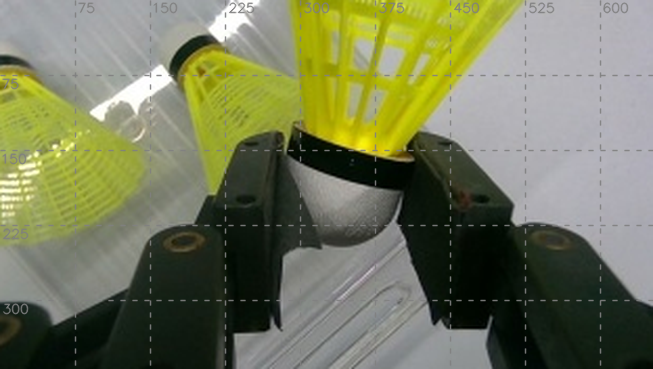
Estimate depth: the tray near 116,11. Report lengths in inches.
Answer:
It's 8.3 in away.
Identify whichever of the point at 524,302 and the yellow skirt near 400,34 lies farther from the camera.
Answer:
The farther one is the yellow skirt near 400,34.
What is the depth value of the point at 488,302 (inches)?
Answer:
3.3 in from the camera.
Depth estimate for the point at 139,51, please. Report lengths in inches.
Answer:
Roughly 8.3 in.
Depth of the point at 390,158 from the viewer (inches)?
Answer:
It's 3.8 in away.
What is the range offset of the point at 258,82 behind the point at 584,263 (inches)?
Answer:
3.8 in.
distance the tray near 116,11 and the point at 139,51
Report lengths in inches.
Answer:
About 0.8 in.
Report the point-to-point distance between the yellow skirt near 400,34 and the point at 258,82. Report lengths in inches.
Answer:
Approximately 3.3 in.
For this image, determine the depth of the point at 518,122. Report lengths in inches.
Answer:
Roughly 8.9 in.
